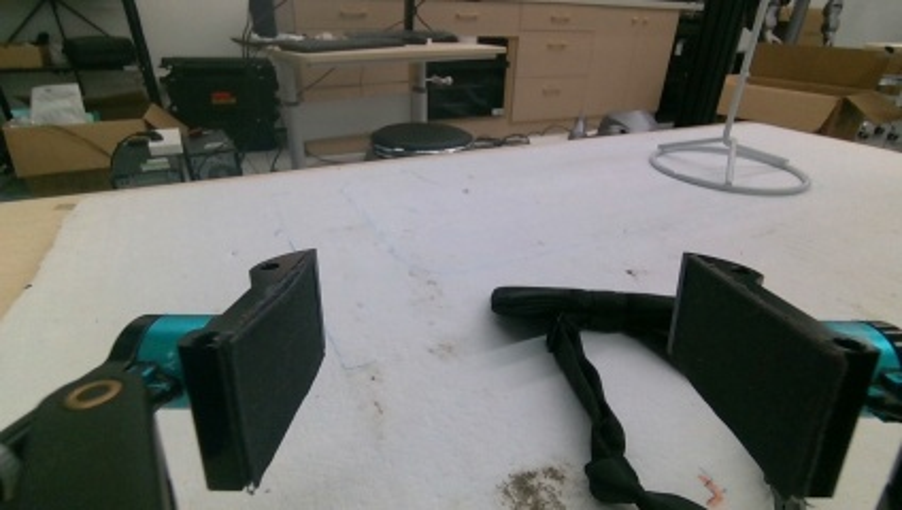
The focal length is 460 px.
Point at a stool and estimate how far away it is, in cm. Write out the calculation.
Position in the image: (411, 139)
Edge pixels: (370, 143), (469, 133)
Span in the image = √((469 − 370)² + (143 − 133)²) = 100 px
Actual span ≈ 30.6 cm
Distance = focal length × actual span ÷ span in the image = 460 × 30.6 ÷ 100 = 140.8 cm
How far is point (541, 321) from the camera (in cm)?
22.1
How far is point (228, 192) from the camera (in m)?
0.359
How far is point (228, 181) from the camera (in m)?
0.378
